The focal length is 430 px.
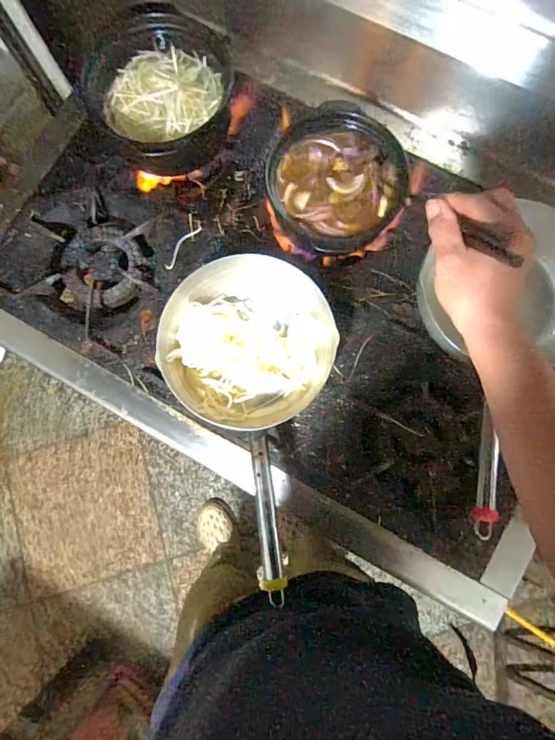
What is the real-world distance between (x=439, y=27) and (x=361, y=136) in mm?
247

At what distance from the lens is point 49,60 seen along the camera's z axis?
122.3 cm

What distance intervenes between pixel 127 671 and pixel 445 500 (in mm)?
1177

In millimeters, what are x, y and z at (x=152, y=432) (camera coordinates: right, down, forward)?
(-194, 98, 666)

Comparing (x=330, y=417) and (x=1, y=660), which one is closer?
(x=330, y=417)

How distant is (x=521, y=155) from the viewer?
70.9cm

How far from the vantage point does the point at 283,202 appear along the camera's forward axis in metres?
0.631

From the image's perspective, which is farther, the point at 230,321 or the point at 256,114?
the point at 256,114

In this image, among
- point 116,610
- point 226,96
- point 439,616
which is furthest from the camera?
point 116,610

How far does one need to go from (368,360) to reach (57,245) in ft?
1.764

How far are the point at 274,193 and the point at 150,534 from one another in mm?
1125

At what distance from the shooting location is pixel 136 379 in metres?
0.662

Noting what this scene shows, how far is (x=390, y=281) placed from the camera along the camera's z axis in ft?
2.225

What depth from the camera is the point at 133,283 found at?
707 millimetres

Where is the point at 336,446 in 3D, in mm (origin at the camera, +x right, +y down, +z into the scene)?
(90, 117, 662)

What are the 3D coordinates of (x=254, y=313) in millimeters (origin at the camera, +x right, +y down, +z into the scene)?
(-36, -86, 665)

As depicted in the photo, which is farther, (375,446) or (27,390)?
(27,390)

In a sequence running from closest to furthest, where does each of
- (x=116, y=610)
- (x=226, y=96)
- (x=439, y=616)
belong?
(x=439, y=616), (x=226, y=96), (x=116, y=610)

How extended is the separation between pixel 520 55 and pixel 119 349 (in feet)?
2.445

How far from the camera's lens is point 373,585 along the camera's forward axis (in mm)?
520

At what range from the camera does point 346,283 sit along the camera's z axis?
26.14 inches

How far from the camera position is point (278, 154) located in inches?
25.22

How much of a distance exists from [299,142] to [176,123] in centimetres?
18.6
